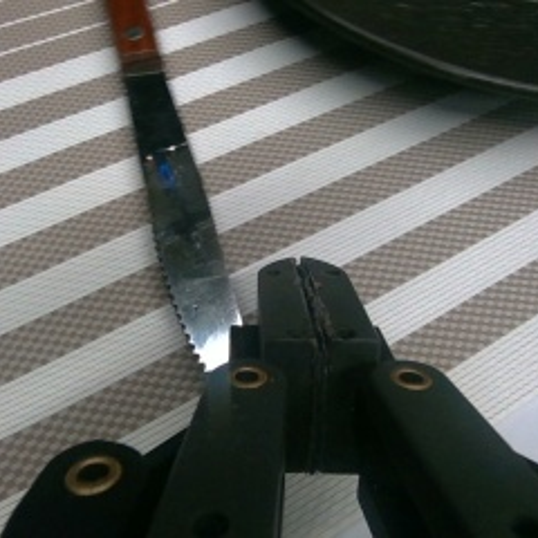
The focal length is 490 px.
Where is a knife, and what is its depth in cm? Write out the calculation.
Location: (178, 214)
Edge pixels: (145, 188), (197, 174)
Size in pixels = √((197 - 145)² + (188 - 174)²) = 54 px
True size ≈ 1.4 cm
Depth = focal length × true size / size in pixels = 490 × 1.4 / 54 = 12.7 cm
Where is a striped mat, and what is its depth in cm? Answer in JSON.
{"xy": [478, 236], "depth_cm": 12.7}
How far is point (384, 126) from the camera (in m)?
0.144
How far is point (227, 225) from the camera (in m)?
0.126
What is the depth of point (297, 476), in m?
0.097
